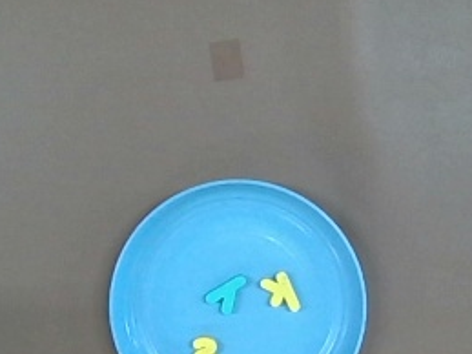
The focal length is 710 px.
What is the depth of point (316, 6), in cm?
53.8
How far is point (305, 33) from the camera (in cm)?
54.0
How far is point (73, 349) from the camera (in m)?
0.57
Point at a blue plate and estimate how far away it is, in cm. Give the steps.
Location: (241, 307)
Edges: (108, 306), (367, 306)
Size in the image = 367 − 108 = 259 px
Physical size ≈ 19.9 cm
Distance = focal length × physical size ÷ size in the image = 710 × 19.9 ÷ 259 = 54.6 cm
